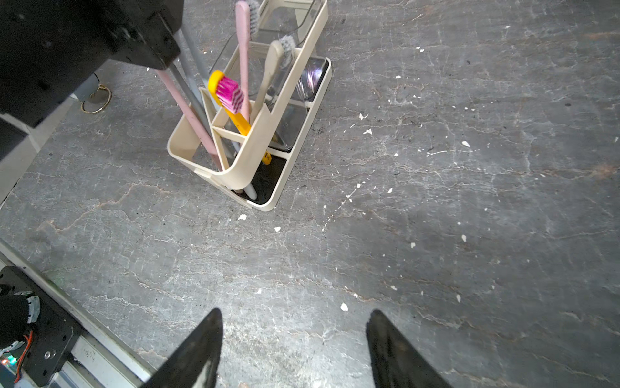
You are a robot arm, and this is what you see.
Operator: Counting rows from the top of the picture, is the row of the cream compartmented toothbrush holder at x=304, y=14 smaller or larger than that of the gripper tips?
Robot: smaller
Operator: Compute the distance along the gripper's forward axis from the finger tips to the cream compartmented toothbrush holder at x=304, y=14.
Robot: 27.0 centimeters
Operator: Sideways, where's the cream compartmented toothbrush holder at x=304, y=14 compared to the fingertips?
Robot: 0.5 centimeters right
